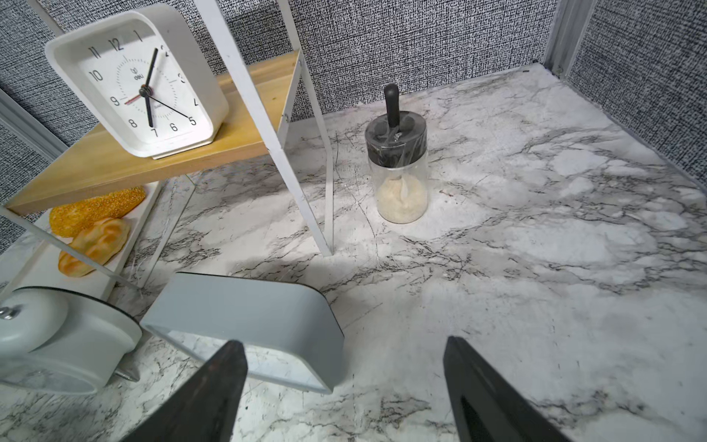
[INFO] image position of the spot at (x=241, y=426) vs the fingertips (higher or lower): Lower
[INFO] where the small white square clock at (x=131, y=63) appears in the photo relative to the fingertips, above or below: Above
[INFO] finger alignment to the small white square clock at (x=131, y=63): Left 0.16 m, then up 0.10 m
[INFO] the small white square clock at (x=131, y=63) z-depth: 0.18 m
